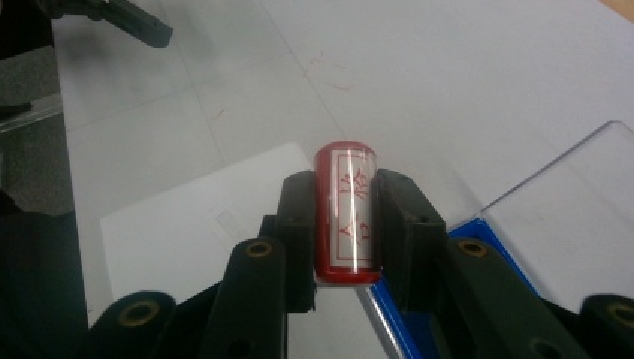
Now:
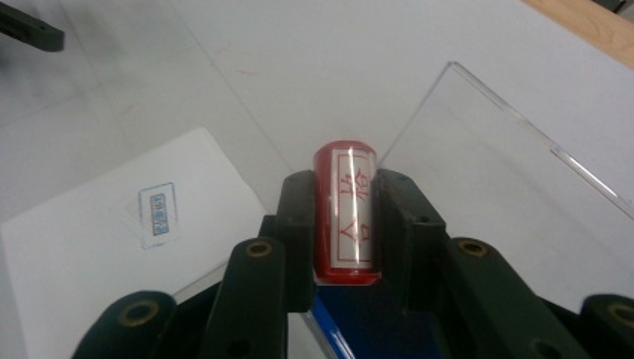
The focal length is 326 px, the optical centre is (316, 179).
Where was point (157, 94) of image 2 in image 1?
[249, 101]
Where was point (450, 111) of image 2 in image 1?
[559, 154]
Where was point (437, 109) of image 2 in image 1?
[544, 150]
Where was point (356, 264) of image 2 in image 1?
moved
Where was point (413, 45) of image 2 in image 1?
[518, 75]
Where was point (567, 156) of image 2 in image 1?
out of view
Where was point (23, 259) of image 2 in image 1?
[119, 258]
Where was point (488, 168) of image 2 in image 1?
[603, 224]
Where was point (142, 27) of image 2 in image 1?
[235, 29]
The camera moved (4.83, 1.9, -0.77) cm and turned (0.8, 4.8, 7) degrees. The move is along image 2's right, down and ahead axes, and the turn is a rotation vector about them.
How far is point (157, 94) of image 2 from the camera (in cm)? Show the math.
Match in image 1: (249, 101)
Lens distortion: small
Corrected for the turn = (249, 101) rotated by (-0.8, -4.8, -7) degrees = (211, 115)
Parallax in x = 211 - 157 = 54 px
Pixels from centre = 211 - 316 = -105 px
Depth = (focal length · move right - pixels from centre · move ahead) / parallax = (326 · 4.83 - (-105) · (-0.77)) / 54 = (1574.58 - 80.85) / 54 = 1493.73 / 54 = 27.7 cm
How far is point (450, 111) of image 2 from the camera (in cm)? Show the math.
Match in image 1: (559, 154)
Lens distortion: small
Corrected for the turn = (559, 154) rotated by (-0.8, -4.8, -7) degrees = (514, 134)
Parallax in x = 514 - 450 = 64 px
Pixels from centre = 514 - 316 = 198 px
Depth = (focal length · move right - pixels from centre · move ahead) / parallax = (326 · 4.83 - 198 · (-0.77)) / 64 = (1574.58 - (-152.46)) / 64 = 1727.04 / 64 = 27.0 cm
